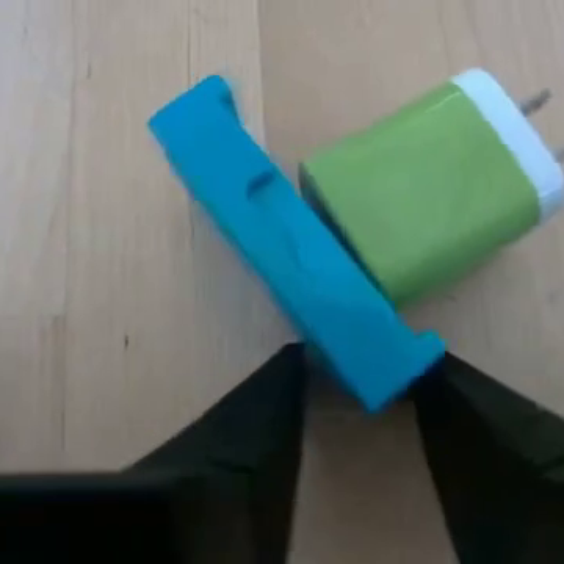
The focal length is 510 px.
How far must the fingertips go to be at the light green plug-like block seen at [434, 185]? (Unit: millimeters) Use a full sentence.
Right now, the light green plug-like block seen at [434, 185] is 43 mm from the gripper tips.
